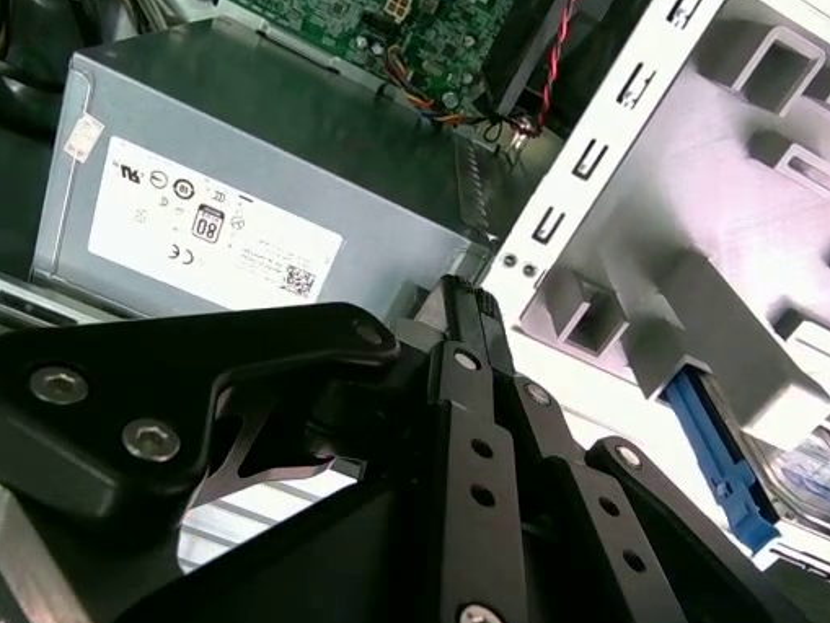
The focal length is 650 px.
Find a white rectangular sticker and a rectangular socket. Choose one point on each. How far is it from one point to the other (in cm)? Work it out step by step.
White rectangular sticker: pixel (170, 222), depth ≈ 21.1 cm
Rectangular socket: pixel (763, 62), depth ≈ 30.1 cm
Difference in the image plane ≈ 26.3 cm
Depth difference = 30.1 − 21.1 = 9.0 cm
Straight-line distance = √(difference in the image plane² + depth difference²) = √(26.3² + 9.0²) = 27.8 cm
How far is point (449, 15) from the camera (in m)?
0.30
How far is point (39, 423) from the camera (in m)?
0.07
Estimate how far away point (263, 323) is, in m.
0.10
